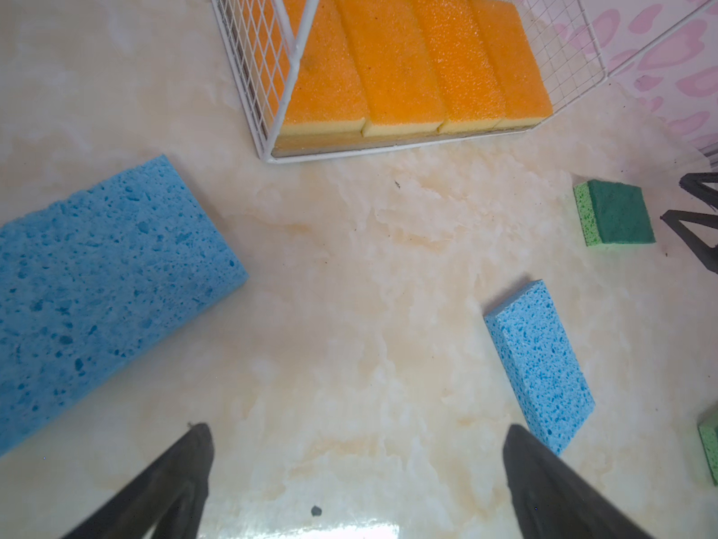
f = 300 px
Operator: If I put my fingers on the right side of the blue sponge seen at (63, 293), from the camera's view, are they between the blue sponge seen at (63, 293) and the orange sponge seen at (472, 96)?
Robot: yes
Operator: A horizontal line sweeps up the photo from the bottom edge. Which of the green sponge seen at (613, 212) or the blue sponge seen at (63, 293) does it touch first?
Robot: the blue sponge
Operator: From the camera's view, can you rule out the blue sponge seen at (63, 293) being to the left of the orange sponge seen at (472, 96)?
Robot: no
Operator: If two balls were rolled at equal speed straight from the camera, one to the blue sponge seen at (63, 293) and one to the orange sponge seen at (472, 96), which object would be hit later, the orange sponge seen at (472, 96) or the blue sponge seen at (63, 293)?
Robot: the orange sponge
